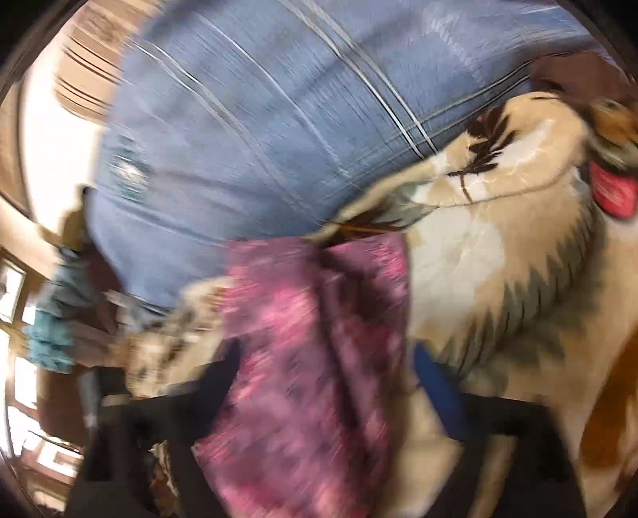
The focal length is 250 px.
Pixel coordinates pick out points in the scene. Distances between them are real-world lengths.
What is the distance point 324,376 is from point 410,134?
20.0cm

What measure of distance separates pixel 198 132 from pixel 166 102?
78 millimetres

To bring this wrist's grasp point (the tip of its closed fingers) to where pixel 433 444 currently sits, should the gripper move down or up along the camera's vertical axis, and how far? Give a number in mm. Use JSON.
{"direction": "down", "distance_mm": 60}

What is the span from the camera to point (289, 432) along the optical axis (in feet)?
0.449

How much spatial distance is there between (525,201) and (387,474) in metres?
0.201

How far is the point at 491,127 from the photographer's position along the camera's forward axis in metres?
0.125

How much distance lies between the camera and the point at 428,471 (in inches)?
3.66

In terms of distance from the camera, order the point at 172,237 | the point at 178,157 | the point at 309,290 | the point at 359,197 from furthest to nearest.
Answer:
the point at 172,237, the point at 178,157, the point at 359,197, the point at 309,290

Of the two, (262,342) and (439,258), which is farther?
(262,342)

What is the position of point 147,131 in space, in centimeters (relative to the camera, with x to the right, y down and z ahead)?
(-26.4, -21.1, 25.2)

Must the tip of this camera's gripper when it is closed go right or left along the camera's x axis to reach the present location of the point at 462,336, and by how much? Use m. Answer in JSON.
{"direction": "right", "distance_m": 0.082}

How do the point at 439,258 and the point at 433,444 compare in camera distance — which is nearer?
the point at 433,444

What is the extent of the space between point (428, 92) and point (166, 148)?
1.108 feet

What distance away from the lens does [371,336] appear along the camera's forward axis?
0.162 meters

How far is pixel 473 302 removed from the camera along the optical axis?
0.431 feet

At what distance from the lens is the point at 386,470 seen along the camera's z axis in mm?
108

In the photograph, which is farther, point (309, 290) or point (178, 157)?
point (178, 157)

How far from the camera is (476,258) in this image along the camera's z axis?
0.464 ft

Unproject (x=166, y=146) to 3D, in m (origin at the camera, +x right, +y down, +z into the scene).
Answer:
(-0.225, -0.180, 0.267)

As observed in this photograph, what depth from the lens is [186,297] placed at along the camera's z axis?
0.460m

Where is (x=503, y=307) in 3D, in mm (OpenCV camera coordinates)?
(106, 21, 115)

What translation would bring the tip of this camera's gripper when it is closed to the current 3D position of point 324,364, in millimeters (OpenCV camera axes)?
(0, 25, 26)

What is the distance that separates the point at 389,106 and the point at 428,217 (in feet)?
0.327

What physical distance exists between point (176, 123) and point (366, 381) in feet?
1.175

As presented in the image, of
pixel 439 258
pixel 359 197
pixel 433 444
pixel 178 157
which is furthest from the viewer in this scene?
pixel 178 157

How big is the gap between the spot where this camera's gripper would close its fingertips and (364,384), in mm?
39

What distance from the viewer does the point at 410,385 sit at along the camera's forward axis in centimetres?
13.3
